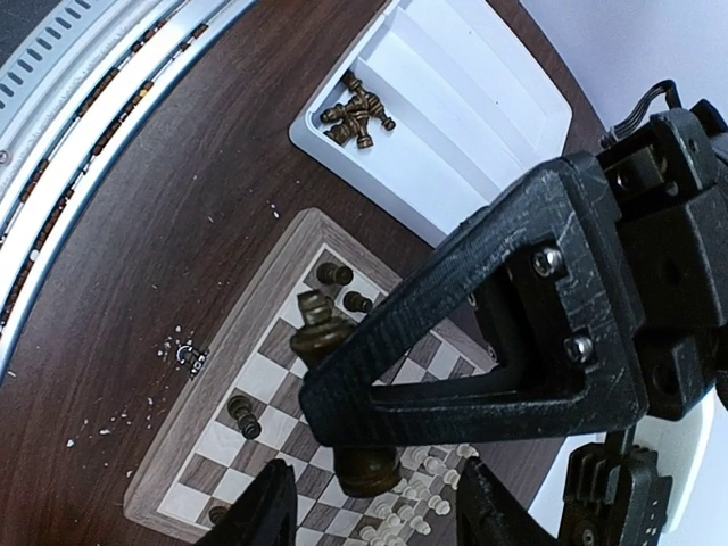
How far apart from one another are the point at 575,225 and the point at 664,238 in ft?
0.071

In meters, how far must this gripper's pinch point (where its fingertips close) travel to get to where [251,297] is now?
0.194

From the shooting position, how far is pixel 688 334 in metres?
0.062

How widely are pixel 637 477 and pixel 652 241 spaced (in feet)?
0.233

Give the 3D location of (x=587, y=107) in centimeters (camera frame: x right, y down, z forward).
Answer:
(36.6, -27.3, 53.9)

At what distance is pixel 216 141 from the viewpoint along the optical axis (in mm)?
264

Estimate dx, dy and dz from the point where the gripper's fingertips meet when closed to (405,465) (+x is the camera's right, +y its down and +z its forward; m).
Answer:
(0.033, 0.135, 0.249)

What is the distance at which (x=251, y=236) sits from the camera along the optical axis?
0.284 m

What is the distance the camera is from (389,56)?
0.332m

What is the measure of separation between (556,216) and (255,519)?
0.089m

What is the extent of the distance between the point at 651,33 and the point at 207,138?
62.4 centimetres

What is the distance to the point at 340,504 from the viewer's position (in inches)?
12.05

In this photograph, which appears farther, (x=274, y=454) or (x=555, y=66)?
(x=555, y=66)

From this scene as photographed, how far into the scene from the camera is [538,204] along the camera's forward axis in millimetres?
78

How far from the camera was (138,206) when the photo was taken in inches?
9.40

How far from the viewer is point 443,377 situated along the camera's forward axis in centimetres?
35.6

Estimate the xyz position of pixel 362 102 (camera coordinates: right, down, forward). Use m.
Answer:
(-0.006, -0.142, 0.307)

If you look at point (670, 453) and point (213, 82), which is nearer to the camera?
point (670, 453)

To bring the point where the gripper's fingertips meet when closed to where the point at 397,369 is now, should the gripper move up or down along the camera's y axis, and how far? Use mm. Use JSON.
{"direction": "down", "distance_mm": 31}

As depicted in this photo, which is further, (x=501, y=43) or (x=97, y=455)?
(x=501, y=43)

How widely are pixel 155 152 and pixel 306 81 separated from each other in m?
0.138

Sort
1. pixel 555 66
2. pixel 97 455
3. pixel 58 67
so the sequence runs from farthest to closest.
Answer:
pixel 555 66 > pixel 97 455 > pixel 58 67

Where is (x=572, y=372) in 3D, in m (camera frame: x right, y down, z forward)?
(0.047, 0.023, 0.078)

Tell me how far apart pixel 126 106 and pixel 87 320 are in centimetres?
15.7

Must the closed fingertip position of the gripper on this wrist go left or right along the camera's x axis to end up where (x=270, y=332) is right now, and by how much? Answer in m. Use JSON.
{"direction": "left", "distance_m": 0.073}

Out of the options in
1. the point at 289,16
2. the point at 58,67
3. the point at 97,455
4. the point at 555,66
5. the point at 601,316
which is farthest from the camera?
the point at 555,66

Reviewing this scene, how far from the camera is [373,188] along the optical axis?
30.8 cm
